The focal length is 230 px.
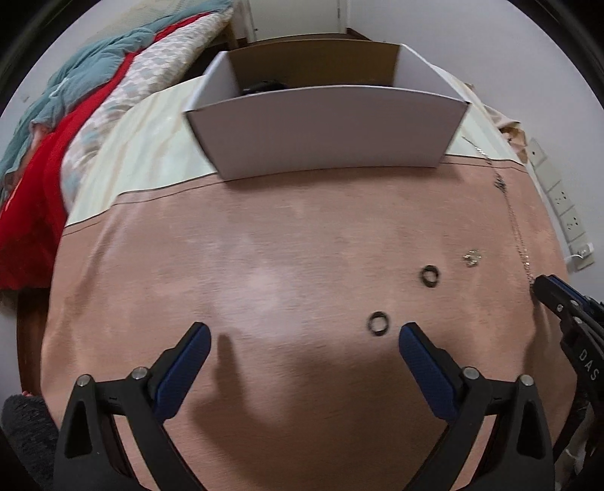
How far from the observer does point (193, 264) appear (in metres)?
0.143

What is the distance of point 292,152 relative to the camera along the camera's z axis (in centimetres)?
14.5

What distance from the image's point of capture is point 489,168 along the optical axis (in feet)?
0.534

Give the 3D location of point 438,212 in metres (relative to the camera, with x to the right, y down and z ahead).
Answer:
(0.098, -0.032, 0.147)

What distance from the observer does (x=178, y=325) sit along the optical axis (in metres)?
0.128

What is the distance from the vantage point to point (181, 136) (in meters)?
0.194

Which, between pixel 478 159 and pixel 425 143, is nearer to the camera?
pixel 425 143

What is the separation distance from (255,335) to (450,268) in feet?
0.428

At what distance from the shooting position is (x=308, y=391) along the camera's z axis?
111 millimetres

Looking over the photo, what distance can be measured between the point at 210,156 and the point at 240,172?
27 mm

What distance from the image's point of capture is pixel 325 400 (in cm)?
10.9

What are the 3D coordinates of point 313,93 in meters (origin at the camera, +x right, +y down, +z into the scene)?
(0.005, -0.087, 0.101)

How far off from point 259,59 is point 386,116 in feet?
0.469

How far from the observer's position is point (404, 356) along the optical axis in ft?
0.329

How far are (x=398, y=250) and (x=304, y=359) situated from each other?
0.087 m

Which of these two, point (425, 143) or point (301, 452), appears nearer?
point (301, 452)

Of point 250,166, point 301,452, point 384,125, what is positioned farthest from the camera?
point 250,166

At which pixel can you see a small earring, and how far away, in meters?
[472,258], 0.133 meters
